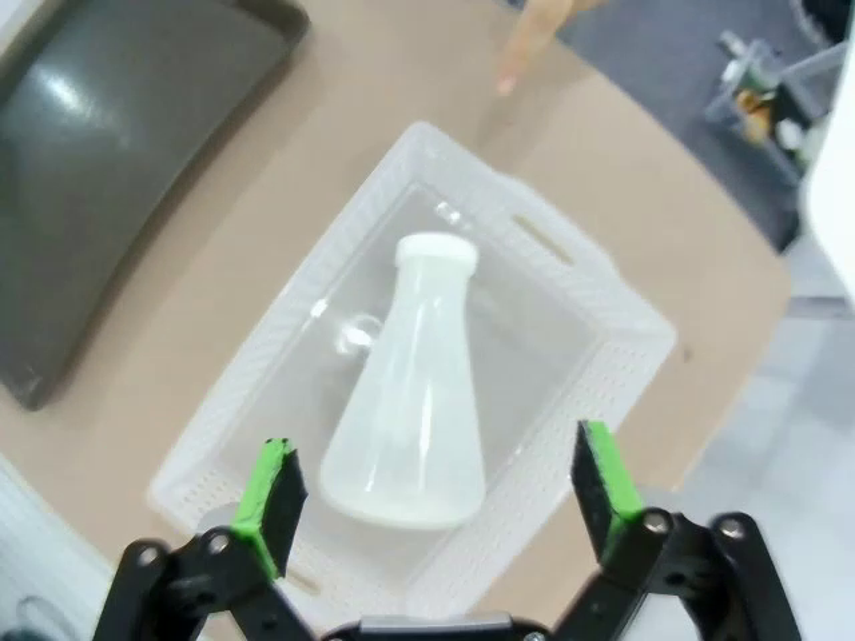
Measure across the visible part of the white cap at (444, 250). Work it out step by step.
Actual size ~ 4.9 cm
Opposite edges: (397, 247), (477, 253)
Size in the image = sqrt((477 - 397)**2 + (253 - 247)**2) = 80 px
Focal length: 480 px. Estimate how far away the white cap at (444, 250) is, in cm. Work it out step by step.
Distance from the camera = focal length * actual size / size in the image = 480 * 4.9 / 80 = 29.4 cm
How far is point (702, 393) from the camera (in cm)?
36.8
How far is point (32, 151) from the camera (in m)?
0.298
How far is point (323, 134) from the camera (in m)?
0.329
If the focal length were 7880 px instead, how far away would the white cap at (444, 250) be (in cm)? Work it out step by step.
Distance from the camera = focal length * actual size / size in the image = 7880 * 4.9 / 80 = 482.6 cm
